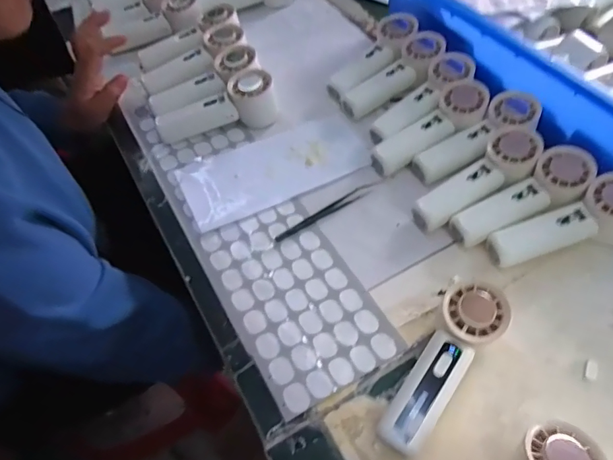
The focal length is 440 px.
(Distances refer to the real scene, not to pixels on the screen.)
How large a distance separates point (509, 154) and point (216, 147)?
375mm

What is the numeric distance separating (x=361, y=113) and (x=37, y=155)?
1.299 ft

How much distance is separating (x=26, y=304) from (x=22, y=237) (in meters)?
0.058

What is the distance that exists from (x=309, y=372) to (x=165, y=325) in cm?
24.7

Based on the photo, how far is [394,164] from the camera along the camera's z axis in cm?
53.2

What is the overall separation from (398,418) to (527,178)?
11.62 inches

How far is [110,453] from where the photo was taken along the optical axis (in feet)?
3.713

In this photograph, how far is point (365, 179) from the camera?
1.770 ft

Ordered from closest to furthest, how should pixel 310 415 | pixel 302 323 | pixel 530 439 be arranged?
pixel 530 439
pixel 310 415
pixel 302 323

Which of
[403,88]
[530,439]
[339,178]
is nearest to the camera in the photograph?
[530,439]

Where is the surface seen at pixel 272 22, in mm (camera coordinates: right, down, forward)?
(-55, -363, 810)

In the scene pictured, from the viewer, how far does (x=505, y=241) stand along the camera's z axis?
0.427m

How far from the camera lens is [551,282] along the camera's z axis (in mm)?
421

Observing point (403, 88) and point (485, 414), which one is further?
point (403, 88)

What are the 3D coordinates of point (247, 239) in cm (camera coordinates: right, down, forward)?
(-6.4, 1.2, 50.2)

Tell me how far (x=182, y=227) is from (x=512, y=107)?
41.9cm

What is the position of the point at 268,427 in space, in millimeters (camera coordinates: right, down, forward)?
(-32, 171, 373)

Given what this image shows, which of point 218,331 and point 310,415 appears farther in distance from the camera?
point 218,331

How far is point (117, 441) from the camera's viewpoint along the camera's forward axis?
44.48 inches

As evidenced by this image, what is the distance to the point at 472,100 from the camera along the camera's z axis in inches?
21.19

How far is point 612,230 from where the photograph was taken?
418mm

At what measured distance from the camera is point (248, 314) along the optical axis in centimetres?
44.2

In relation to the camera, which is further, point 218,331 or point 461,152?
point 461,152
